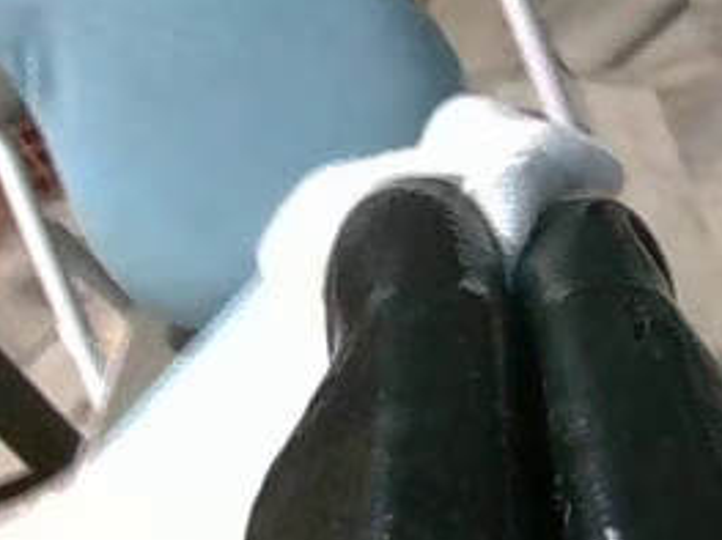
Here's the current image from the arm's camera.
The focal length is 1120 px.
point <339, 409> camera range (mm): 67
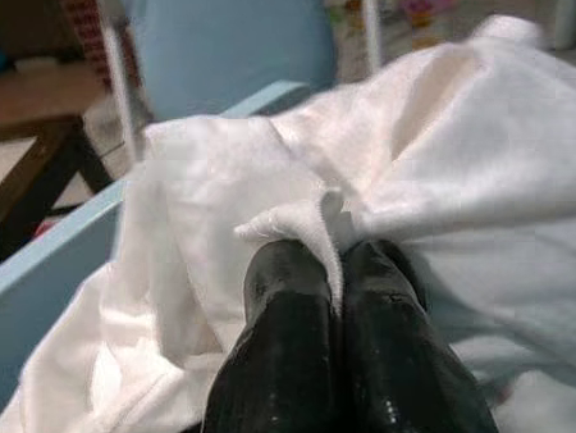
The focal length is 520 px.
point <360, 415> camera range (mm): 60
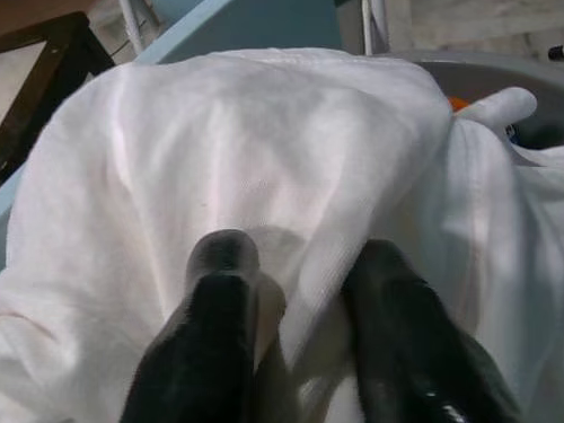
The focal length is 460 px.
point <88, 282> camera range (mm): 119
